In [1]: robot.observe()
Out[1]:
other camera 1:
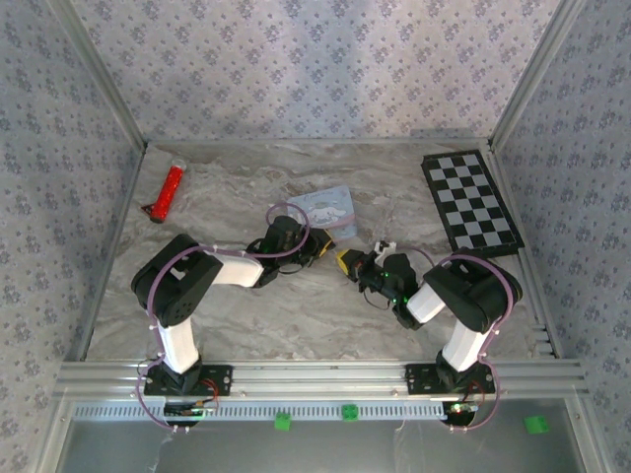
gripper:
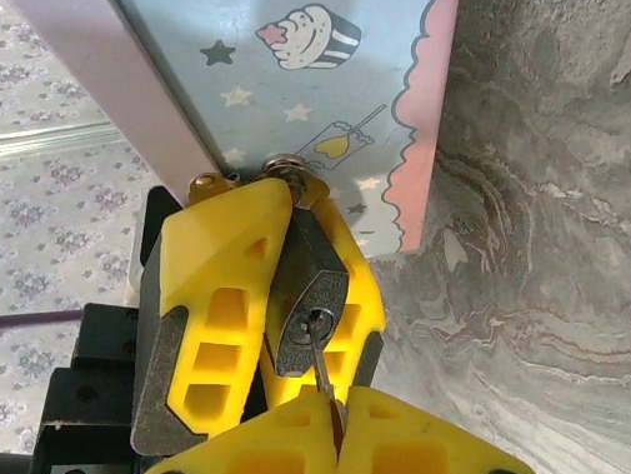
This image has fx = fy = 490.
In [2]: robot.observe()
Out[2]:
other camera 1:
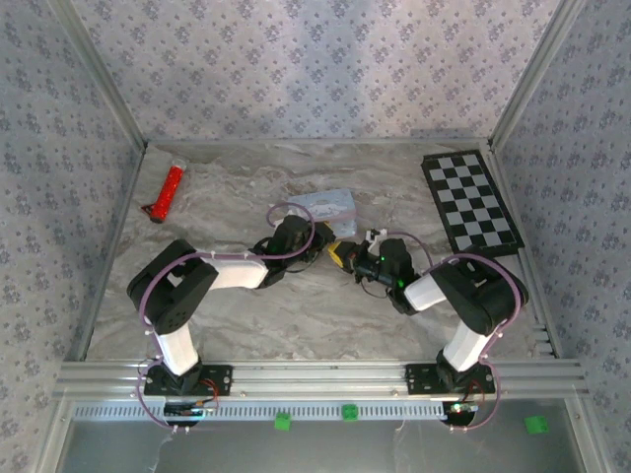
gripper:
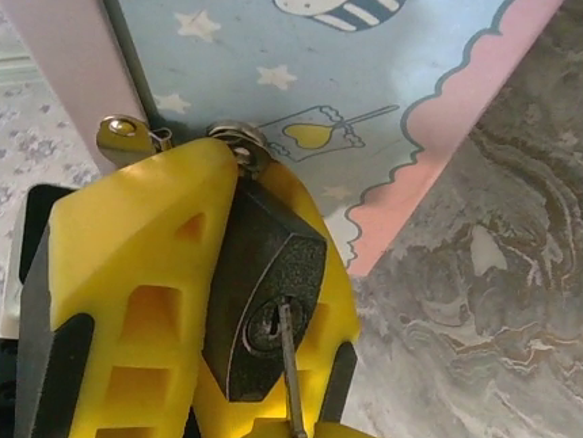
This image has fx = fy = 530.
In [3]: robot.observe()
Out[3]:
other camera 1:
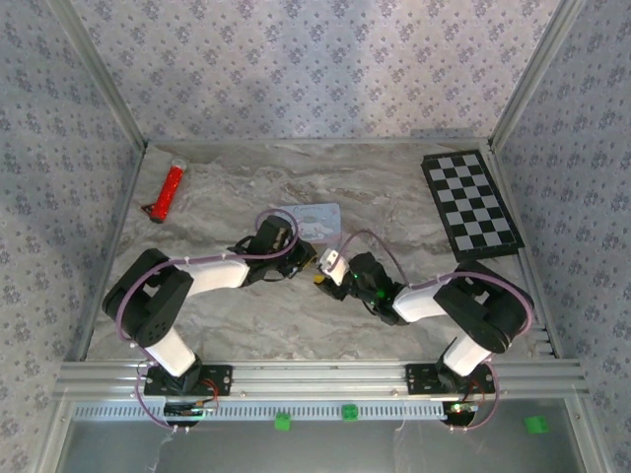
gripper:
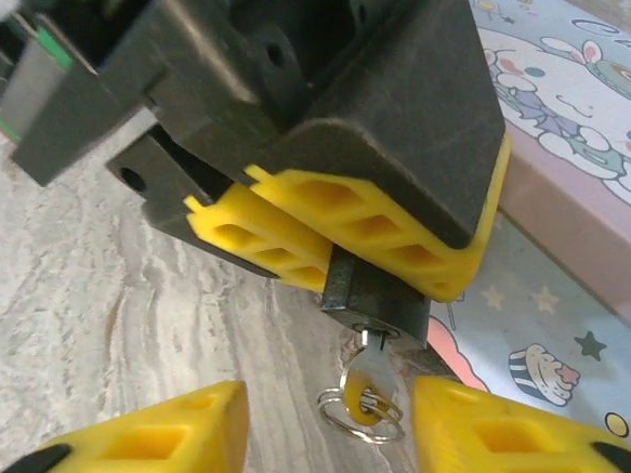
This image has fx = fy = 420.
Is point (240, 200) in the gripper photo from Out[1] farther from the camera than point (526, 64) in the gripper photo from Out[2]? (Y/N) N
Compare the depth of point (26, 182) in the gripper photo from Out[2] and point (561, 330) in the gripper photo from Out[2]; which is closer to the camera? point (561, 330) in the gripper photo from Out[2]
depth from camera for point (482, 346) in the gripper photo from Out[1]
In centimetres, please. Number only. 19.5
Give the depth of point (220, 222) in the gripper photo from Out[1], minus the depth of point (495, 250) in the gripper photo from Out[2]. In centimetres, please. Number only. -5.9
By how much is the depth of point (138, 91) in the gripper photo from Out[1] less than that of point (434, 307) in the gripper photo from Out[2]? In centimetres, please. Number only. 12.6
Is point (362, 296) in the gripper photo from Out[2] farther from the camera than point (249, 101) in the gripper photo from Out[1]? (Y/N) Y
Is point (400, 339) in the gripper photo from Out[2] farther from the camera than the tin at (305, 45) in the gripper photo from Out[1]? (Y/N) Y
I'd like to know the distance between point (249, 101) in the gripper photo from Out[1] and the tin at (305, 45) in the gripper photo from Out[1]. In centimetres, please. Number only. 1.9
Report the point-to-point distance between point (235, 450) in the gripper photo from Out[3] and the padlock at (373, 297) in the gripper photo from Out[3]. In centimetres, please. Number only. 4.3
